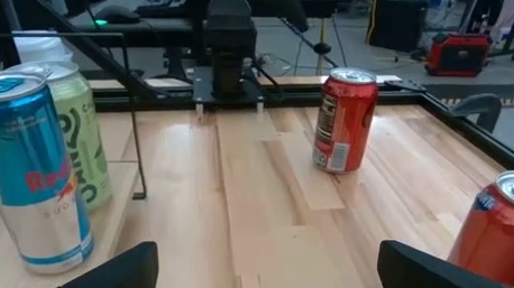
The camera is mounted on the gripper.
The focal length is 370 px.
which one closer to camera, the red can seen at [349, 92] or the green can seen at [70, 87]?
The green can
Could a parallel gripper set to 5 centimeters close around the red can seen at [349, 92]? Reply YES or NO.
NO
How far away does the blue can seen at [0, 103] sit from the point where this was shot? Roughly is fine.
20 centimeters
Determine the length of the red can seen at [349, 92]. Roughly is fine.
13 centimeters
